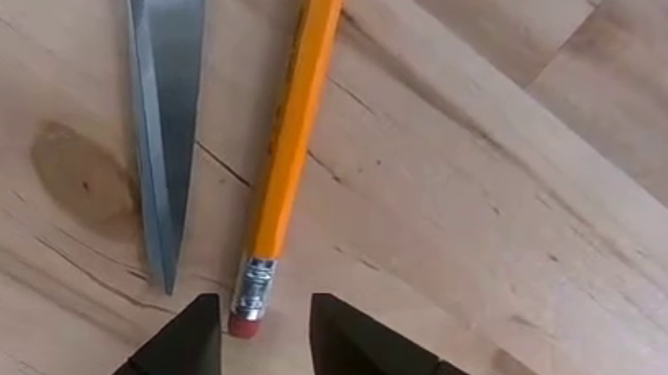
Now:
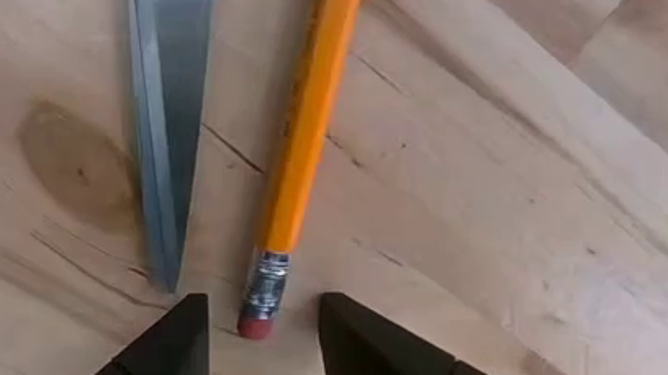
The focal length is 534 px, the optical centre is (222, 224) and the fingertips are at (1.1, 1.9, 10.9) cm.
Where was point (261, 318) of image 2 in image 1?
[249, 319]
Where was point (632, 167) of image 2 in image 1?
[587, 180]
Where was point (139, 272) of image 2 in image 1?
[140, 276]
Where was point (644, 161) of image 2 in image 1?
[597, 175]
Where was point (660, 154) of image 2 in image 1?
[612, 169]
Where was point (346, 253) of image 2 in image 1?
[328, 259]
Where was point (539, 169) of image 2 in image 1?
[502, 182]
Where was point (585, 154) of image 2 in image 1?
[543, 168]
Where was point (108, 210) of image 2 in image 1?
[111, 219]
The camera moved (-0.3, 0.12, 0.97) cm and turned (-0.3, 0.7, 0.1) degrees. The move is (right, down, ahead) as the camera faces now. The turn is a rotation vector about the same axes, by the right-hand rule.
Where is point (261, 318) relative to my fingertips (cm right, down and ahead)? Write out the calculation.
In image 1: (249, 319)
Lens distortion: small
Corrected for the turn = (249, 319) rotated by (0.3, -0.7, -0.1) degrees = (243, 316)
Disparity in x = 243 - 261 = -18 px
Pixels from centre = 243 - 222 = 21 px
Depth = (focal length * move right - pixels from centre * move ahead) / disparity = (534 * (-0.3) - 21 * 0.97) / (-18) = (-160.2 - 20.37) / (-18) = -180.57 / (-18) = 10.0 cm
Right of the camera = (x - centre x) * depth / focal length = (261 - 222) * 10.0 / 534 = 0.7 cm
Down from the camera = (y - centre y) * depth / focal length = (318 - 224) * 10.0 / 534 = 1.8 cm
Offset = (right, down, depth) - fingertips = (0.7, 1.8, 10.0) - (1.1, 1.9, 10.9) = (-0.4, -0.1, -0.9) cm
Is that point where the fingertips would close? yes
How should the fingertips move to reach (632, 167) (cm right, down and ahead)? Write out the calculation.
In image 1: (587, 180)
Lens distortion: small
Corrected for the turn = (587, 180) rotated by (0.3, -0.7, -0.1) degrees = (578, 177)
Disparity in x = 578 - 632 = -54 px
Pixels from centre = 578 - 222 = 356 px
Depth = (focal length * move right - pixels from centre * move ahead) / disparity = (534 * (-0.3) - 356 * 0.97) / (-54) = (-160.2 - 345.32) / (-54) = -505.52 / (-54) = 9.4 cm
Right of the camera = (x - centre x) * depth / focal length = (632 - 222) * 9.4 / 534 = 7.2 cm
Down from the camera = (y - centre y) * depth / focal length = (167 - 224) * 9.4 / 534 = -1.0 cm
Offset = (right, down, depth) - fingertips = (7.2, -1.0, 9.4) - (1.1, 1.9, 10.9) = (6.1, -2.9, -1.5) cm
Is that point where the fingertips would close? no
